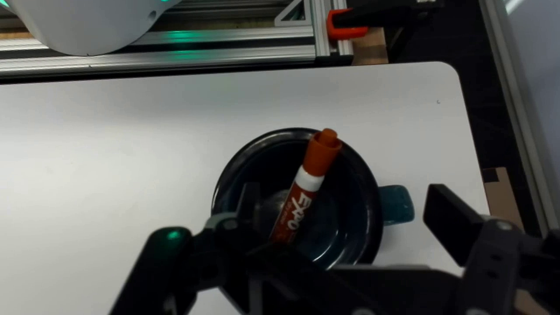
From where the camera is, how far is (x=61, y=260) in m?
0.266

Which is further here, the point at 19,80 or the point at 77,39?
the point at 19,80

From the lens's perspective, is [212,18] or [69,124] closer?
[69,124]

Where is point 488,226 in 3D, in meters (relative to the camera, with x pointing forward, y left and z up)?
(0.116, -0.074, -0.024)

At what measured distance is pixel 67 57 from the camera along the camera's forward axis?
1.005ft

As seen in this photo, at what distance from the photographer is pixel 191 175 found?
11.21 inches

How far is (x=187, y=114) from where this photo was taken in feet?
0.979

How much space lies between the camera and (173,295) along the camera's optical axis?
3.35 inches

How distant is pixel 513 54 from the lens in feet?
3.529

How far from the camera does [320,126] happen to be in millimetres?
297

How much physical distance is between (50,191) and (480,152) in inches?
45.19

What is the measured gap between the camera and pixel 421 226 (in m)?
0.276

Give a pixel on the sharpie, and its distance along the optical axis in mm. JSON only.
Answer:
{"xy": [306, 184], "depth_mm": 197}

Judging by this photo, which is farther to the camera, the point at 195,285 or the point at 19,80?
the point at 19,80

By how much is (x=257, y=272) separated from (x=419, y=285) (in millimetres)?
45

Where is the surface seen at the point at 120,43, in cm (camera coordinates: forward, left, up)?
(30.3, 15.3, 10.9)

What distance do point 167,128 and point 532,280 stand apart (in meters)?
0.274

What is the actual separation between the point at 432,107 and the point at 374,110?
2.17 inches
